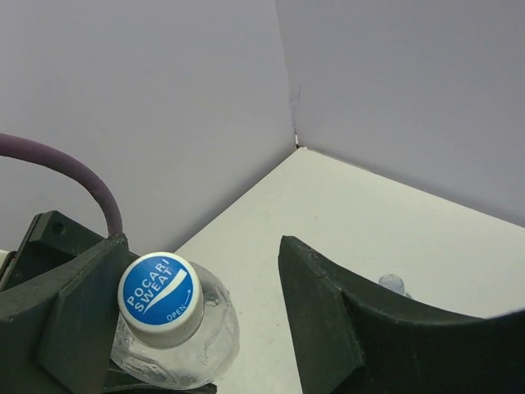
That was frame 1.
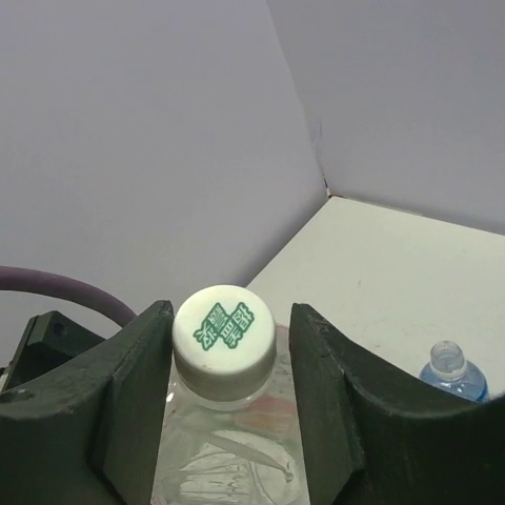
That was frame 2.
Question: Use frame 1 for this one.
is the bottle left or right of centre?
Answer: Left

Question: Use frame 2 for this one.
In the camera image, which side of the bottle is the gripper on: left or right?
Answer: Left

